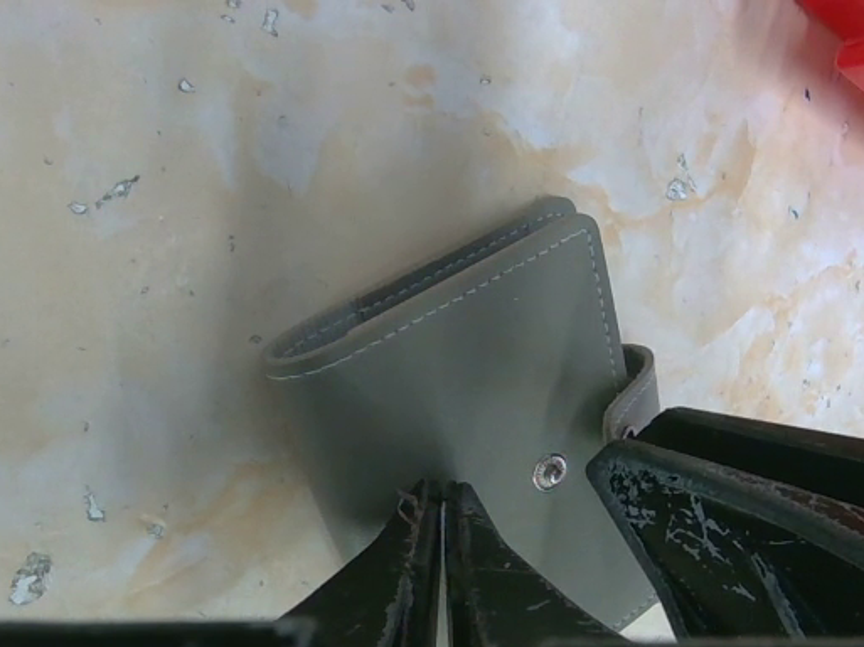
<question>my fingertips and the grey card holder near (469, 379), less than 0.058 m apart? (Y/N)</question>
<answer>Y</answer>
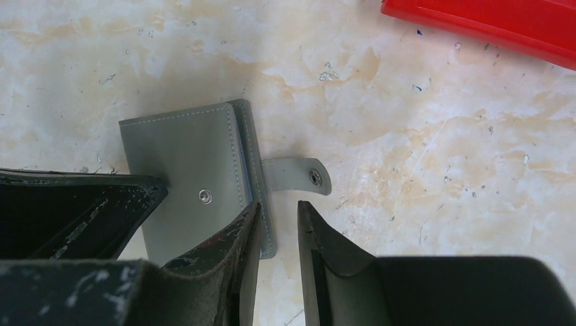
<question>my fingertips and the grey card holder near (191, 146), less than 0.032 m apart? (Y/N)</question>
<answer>N</answer>
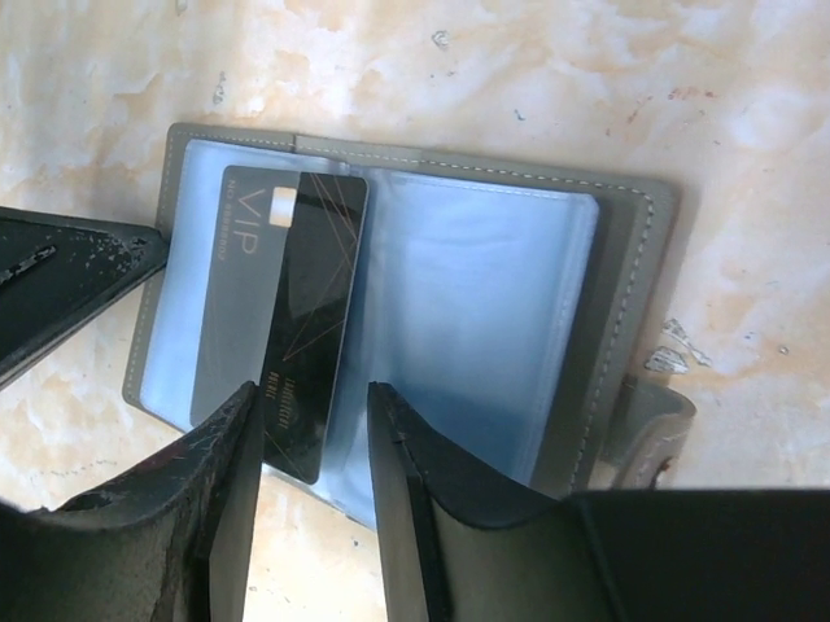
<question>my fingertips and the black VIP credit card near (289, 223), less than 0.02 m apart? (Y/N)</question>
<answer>N</answer>
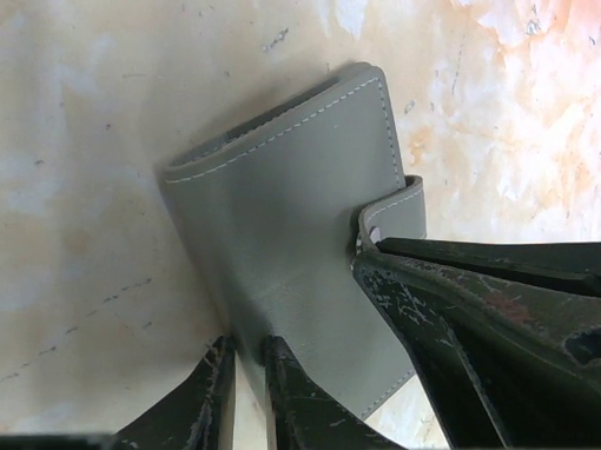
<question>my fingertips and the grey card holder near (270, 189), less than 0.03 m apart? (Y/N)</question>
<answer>N</answer>
